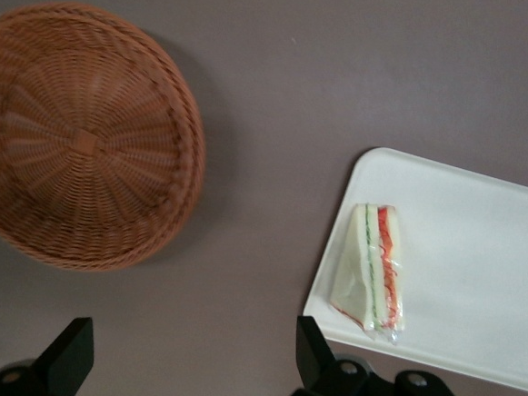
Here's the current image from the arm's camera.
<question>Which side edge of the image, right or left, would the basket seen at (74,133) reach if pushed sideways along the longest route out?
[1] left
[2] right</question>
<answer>[2] right</answer>
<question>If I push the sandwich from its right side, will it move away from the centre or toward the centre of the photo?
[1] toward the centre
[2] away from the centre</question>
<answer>[1] toward the centre</answer>
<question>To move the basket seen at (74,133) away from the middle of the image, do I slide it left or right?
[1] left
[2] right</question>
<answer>[1] left</answer>
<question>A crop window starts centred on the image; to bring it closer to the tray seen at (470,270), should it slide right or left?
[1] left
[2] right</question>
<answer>[2] right</answer>
